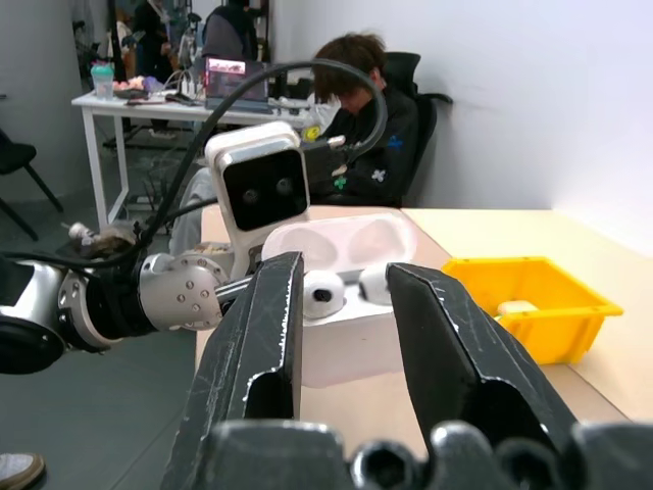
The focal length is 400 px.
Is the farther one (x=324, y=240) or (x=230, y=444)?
(x=324, y=240)

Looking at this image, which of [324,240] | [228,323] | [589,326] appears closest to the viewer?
[228,323]

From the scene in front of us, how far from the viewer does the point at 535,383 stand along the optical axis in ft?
0.195

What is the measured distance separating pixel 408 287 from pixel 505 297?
1.496 ft

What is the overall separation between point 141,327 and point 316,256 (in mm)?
160

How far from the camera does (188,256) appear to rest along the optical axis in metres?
0.275

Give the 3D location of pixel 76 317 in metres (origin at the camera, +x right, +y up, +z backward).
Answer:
(-0.168, -0.052, -0.275)

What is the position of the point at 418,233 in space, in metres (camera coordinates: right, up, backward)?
(0.177, 0.018, -0.722)

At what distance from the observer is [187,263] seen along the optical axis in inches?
10.74

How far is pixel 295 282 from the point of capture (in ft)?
0.251

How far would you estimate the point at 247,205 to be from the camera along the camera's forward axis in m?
0.204

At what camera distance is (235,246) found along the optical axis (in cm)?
22.5

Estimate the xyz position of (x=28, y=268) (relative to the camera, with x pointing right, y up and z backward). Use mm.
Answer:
(-200, -18, -273)

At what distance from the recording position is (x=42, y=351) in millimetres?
266

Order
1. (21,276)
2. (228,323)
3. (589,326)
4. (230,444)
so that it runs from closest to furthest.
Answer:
(230,444) → (228,323) → (21,276) → (589,326)

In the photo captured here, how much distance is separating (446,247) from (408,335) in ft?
2.054

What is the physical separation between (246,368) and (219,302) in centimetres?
21.7

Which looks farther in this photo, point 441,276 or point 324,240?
point 324,240

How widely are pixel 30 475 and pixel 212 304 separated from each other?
111.2 centimetres

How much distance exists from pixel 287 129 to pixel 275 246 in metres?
0.060

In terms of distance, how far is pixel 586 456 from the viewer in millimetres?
45

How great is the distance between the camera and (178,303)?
0.889 ft

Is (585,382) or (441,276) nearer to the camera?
(441,276)
